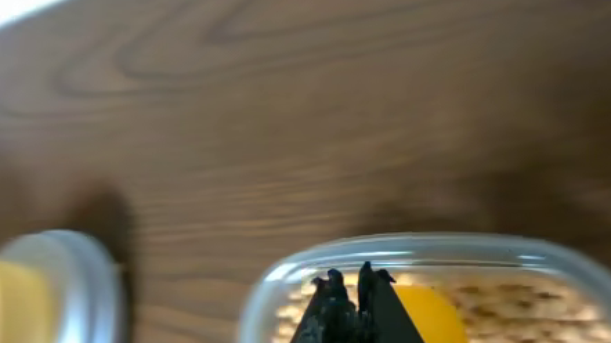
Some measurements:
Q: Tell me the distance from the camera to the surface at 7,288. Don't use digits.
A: Twelve inches
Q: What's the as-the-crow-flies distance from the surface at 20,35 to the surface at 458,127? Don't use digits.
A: Twenty inches
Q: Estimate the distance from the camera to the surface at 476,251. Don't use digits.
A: Six inches
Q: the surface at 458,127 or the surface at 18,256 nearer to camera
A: The surface at 458,127
